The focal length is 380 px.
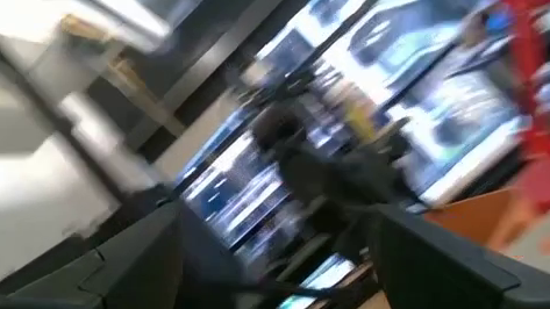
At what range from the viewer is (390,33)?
348.4 centimetres

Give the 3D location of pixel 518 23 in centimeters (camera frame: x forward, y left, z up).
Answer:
(57.7, -35.5, 19.2)

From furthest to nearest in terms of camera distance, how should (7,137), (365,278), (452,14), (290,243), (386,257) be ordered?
(452,14), (7,137), (290,243), (365,278), (386,257)

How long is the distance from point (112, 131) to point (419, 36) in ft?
9.863

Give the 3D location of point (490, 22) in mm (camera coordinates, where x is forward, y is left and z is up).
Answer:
(2842, -1556, 960)

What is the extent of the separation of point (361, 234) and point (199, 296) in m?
0.446

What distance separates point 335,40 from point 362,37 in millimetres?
240

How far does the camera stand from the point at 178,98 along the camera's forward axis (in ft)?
11.400

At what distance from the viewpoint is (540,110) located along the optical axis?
1.794 ft

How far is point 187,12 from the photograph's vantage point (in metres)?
3.328

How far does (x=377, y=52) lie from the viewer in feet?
11.499

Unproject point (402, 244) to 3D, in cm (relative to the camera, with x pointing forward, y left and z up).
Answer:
(8.8, -2.9, -2.0)

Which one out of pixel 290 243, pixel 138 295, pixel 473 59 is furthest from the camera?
pixel 473 59

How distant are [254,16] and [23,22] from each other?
1835 millimetres

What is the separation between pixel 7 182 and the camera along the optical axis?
2.945m

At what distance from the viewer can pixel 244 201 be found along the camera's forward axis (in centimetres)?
354.0

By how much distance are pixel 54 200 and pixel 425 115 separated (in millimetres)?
3404

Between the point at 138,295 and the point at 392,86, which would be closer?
the point at 138,295

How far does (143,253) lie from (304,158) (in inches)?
15.34

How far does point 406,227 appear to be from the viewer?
0.088 m

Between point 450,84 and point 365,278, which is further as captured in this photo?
point 450,84

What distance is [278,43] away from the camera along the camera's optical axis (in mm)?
3545
